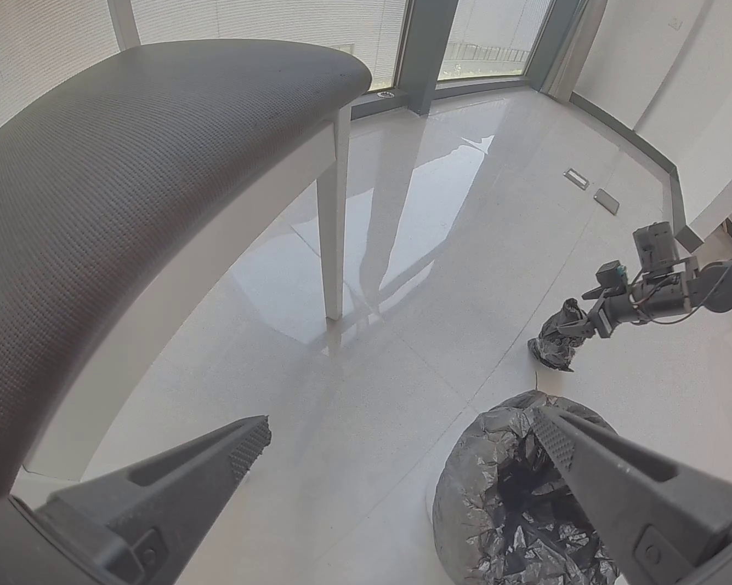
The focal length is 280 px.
Prompt: Report the depth value at point 277,230. Give it in m.
Response: 0.660

Prompt: What's the distance from my viewpoint to point 389,472 in m?
Response: 0.422

Prompt: which is nearer, point 602,75 or point 497,241
Response: point 497,241

Prompt: What's the distance to point 505,421 from the camera position in m?
Response: 0.255

Prompt: Compute the depth of point 603,166 in camera coordinates. Give it in m.
Response: 1.115

Prompt: how far point 552,105 from point 389,472
Give it in m.
Response: 2.359

